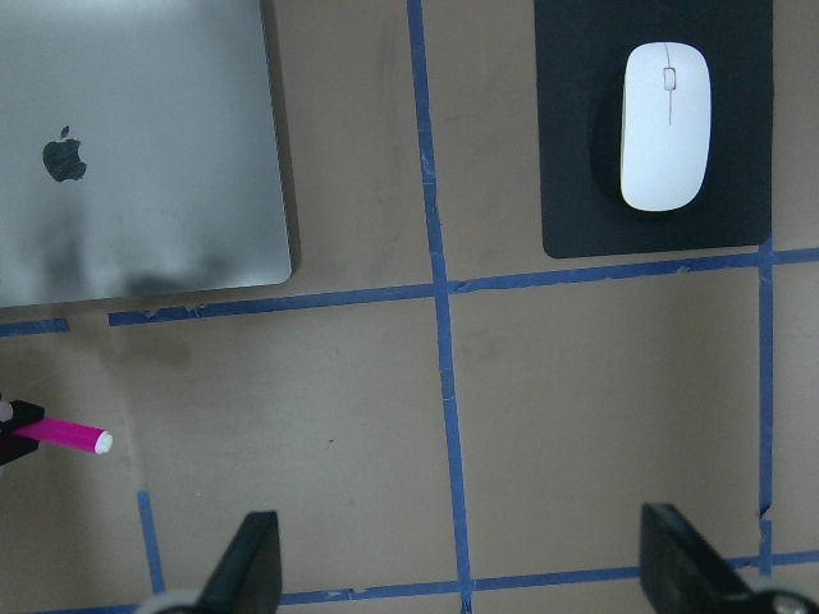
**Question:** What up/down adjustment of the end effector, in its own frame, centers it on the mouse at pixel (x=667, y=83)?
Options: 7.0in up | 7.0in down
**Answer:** 7.0in up

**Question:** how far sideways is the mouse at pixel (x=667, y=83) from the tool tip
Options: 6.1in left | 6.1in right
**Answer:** 6.1in right

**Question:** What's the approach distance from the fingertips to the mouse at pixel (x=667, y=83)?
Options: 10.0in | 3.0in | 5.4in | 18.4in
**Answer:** 10.0in

